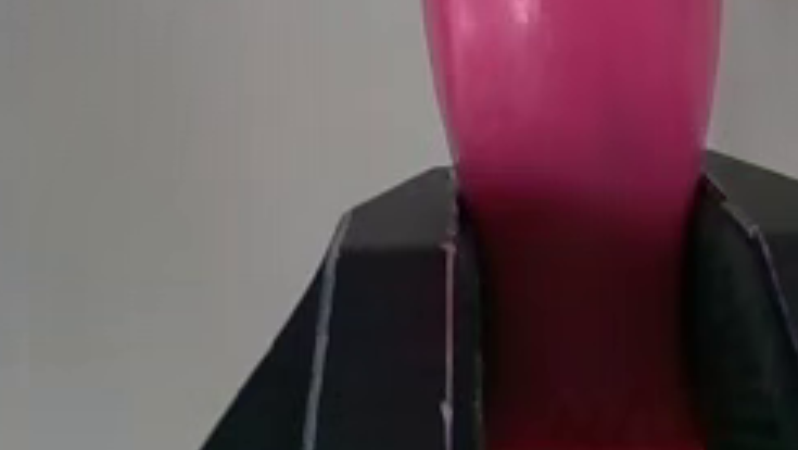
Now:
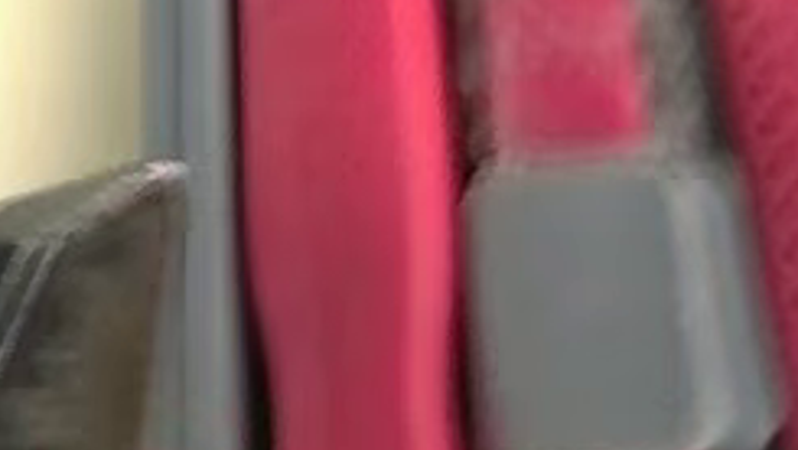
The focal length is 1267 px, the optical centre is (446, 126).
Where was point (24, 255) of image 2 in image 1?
on the gripper
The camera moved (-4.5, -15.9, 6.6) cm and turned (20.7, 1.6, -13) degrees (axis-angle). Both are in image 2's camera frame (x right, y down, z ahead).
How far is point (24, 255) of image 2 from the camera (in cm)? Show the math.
In image 1: it moves with the camera, so can't triangulate
Estimated depth ≈ 7.2 cm
